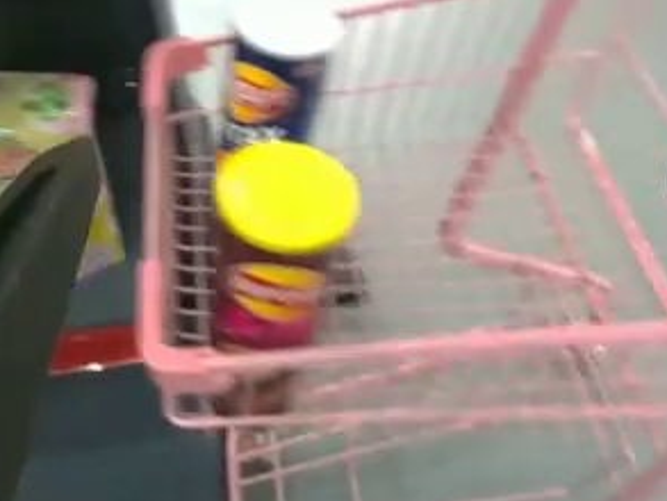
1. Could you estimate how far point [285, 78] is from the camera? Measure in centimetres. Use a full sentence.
Point [285, 78] appears at a camera distance of 47 centimetres.
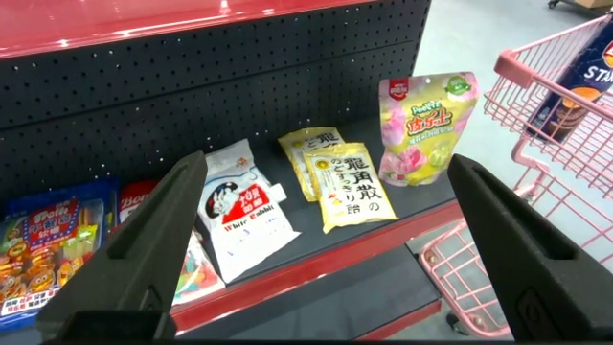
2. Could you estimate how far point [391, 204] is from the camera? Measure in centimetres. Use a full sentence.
Point [391, 204] appears at a camera distance of 57 centimetres.
